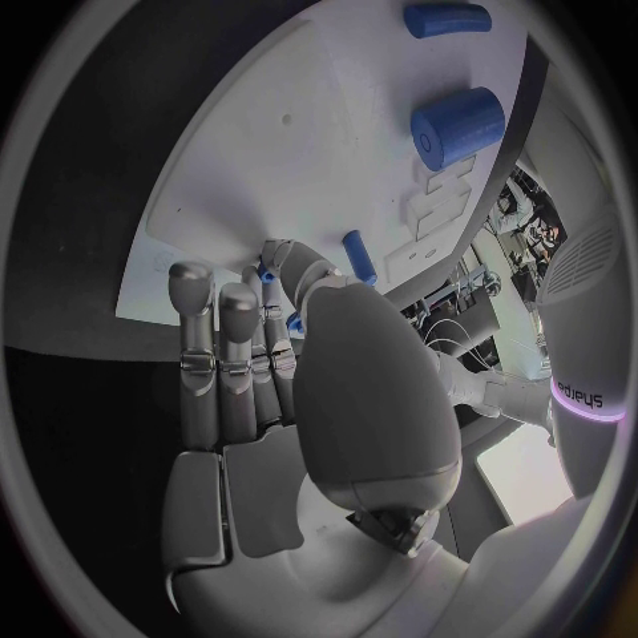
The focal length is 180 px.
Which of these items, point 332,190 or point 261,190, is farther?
point 332,190

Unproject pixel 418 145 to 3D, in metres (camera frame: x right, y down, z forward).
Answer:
(0.067, -0.089, 0.083)

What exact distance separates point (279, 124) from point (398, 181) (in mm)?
104

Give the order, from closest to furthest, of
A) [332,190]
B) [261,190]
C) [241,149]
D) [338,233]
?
[241,149] < [261,190] < [332,190] < [338,233]

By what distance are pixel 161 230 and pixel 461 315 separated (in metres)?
1.76

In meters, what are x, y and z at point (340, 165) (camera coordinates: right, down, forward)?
(0.015, -0.071, 0.088)

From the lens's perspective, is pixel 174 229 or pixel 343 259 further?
pixel 343 259

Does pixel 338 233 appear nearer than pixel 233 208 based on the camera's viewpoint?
No

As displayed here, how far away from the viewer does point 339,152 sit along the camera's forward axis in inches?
3.22

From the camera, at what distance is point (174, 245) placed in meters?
0.08

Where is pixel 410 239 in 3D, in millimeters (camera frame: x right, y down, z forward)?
(125, -83, 207)

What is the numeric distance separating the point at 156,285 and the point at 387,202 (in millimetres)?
198

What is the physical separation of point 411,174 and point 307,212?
0.09 meters

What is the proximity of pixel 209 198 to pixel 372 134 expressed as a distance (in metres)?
0.09

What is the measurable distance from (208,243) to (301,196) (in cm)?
5.8

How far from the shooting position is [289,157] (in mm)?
71

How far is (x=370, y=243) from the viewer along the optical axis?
0.18 m

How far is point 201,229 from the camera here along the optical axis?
0.08 meters

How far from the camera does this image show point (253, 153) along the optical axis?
0.203 ft

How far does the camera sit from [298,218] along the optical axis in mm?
106

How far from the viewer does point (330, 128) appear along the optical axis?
69 millimetres

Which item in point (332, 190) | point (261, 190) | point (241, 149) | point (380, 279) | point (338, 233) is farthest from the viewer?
point (380, 279)

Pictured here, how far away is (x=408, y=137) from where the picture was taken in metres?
0.09
